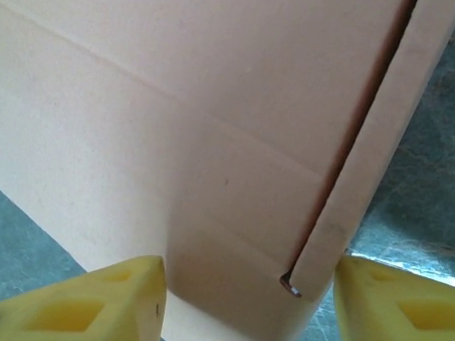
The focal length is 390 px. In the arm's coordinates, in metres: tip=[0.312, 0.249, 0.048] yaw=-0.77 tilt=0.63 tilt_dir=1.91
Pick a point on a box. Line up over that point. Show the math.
Box: at (186, 75)
Going straight down, the gripper lands at: (251, 272)
Offset right in the picture ≈ -0.021 m
Offset up in the picture ≈ 0.046 m
Picture right, in the arm's axes = (cos(yaw), sin(yaw)) = (cos(-0.77), sin(-0.77)) = (0.718, -0.696)
Picture up, in the arm's axes = (-sin(yaw), cos(yaw)) = (0.696, 0.718)
Move = offset right * picture right + offset up * picture up = -0.021 * (0.718, -0.696) + 0.046 * (0.696, 0.718) = (0.017, 0.048) m
Goal = tip + move = (0.312, 0.249) + (0.017, 0.048) = (0.329, 0.297) m
Length of the move = sqrt(0.017^2 + 0.048^2) = 0.051 m
Lined up already (within 0.02 m)? 0.051 >= 0.02, so no
